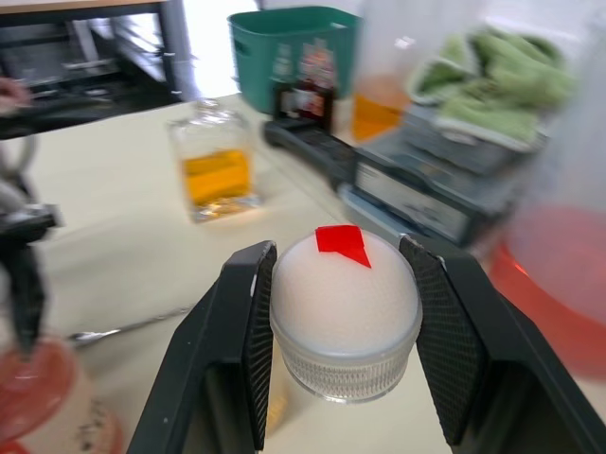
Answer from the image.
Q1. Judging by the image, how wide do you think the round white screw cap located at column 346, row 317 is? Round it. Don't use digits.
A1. Three centimetres

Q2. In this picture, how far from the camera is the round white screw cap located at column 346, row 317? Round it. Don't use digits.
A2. Eight centimetres

